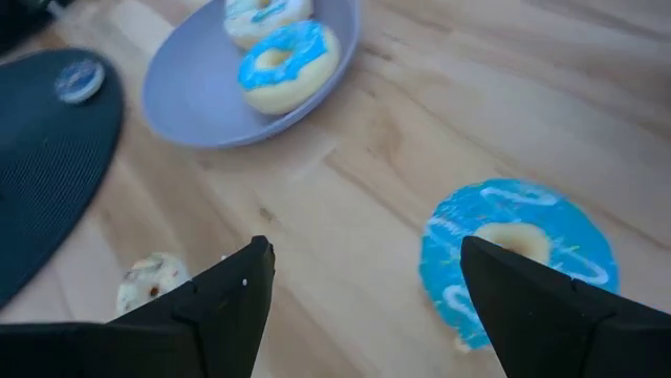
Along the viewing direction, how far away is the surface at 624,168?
0.184 m.

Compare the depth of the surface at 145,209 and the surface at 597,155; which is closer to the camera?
The surface at 597,155.

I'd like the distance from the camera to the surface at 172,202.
0.260 m.

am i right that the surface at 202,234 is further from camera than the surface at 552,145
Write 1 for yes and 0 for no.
1

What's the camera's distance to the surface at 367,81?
0.264 m.

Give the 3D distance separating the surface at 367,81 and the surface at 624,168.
0.171 m.

